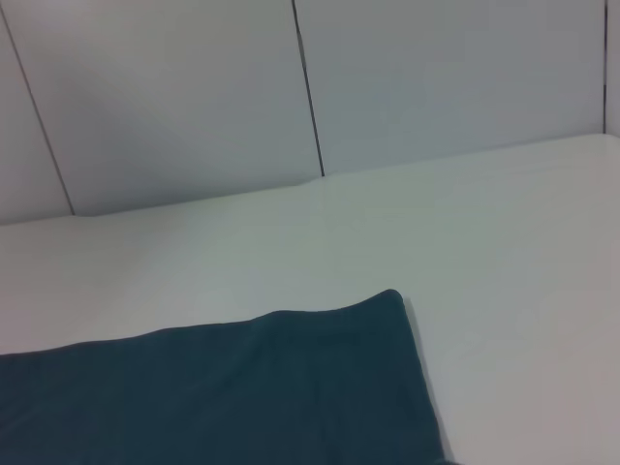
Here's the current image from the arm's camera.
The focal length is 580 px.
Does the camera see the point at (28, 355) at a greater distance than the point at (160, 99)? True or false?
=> false
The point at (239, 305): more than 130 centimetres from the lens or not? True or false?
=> false
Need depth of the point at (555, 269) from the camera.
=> 51 centimetres
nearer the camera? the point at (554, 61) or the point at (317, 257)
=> the point at (317, 257)
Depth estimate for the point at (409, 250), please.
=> 60 centimetres
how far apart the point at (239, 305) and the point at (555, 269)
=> 28 centimetres
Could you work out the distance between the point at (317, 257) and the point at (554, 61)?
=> 43 centimetres
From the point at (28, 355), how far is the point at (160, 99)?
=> 40 centimetres
